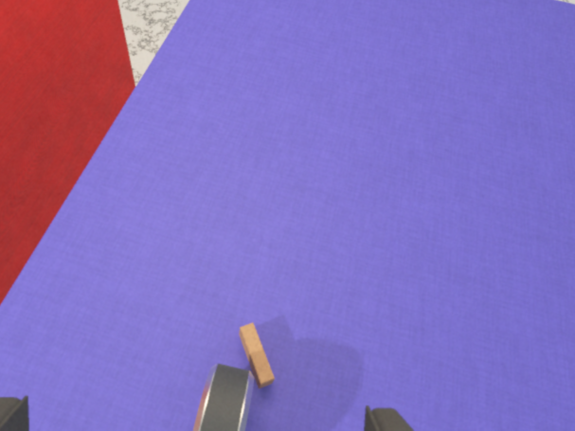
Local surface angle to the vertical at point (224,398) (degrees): 72
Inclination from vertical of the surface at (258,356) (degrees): 89
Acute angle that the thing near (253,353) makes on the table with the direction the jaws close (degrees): 68
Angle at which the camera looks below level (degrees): 59
